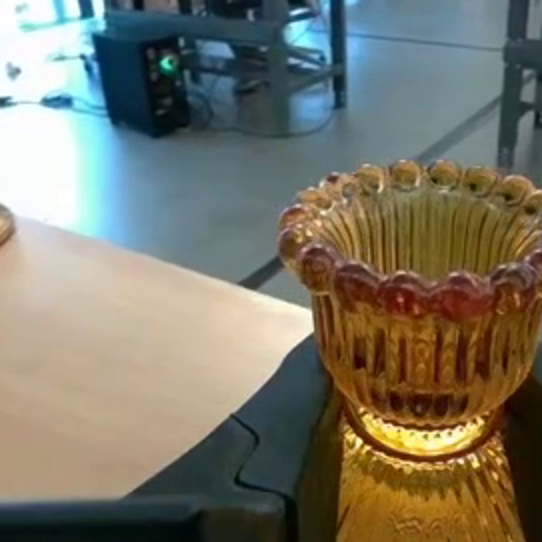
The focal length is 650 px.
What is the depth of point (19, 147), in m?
3.242
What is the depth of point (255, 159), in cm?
300.8
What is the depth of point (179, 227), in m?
2.449
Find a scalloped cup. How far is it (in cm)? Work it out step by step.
Position in the image: (433, 251)
Edges: (398, 162), (497, 409)
Size in pixels = √((497 - 398)² + (409 - 162)²) = 266 px
Physical size ≈ 3.8 cm
Distance = focal length × physical size / size in pixels = 650 × 3.8 / 266 = 9.3 cm
